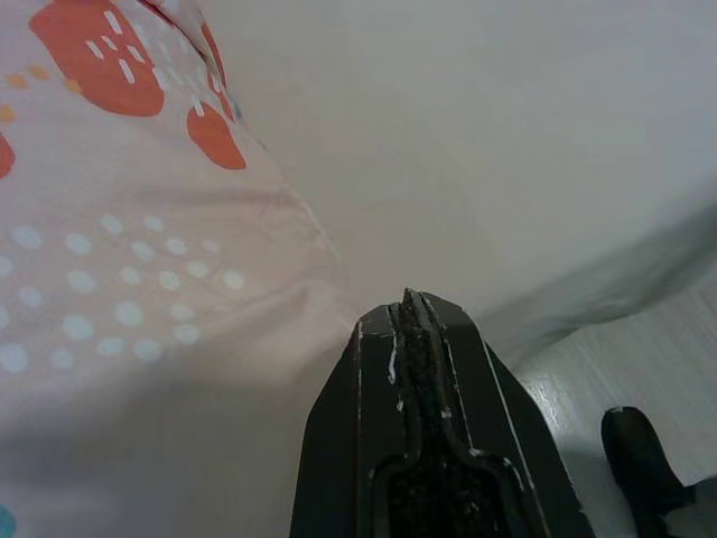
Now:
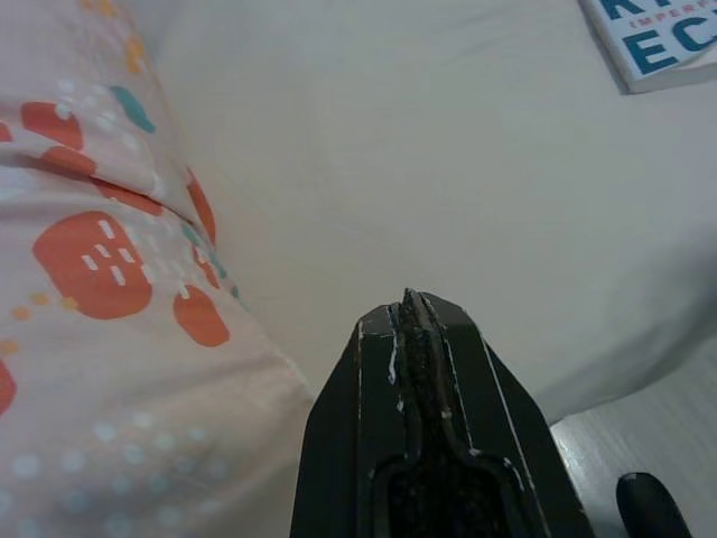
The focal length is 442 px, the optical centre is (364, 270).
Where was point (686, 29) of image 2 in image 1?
out of view
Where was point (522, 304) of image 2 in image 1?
[571, 153]
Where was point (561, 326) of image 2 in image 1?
[614, 179]
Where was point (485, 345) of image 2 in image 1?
on the gripper
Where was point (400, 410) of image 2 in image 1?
on the gripper
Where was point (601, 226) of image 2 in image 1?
[667, 74]
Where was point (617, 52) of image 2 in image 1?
out of view
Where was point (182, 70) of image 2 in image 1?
out of view
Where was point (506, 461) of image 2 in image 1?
on the gripper
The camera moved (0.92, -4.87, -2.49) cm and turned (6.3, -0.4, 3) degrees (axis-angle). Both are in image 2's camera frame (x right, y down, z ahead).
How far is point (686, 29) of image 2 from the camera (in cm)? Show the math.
Same point in image 1: out of view, so can't triangulate
Depth by eye ≈ 24.9 cm
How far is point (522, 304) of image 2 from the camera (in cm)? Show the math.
Same point in image 1: (571, 153)
Lens distortion: small
Without the rotation = (571, 153) rotated by (-6.3, 0.4, -3) degrees = (565, 193)
Parallax in y = 193 - 304 = -111 px
Pixels from centre = 193 - 270 = -77 px
Depth = (focal length · move down - pixels from centre · move ahead) / parallax = (442 · (-4.87) - (-77) · (-2.49)) / (-111) = (-2152.54 - 191.73) / (-111) = -2344.27 / (-111) = 21.1 cm
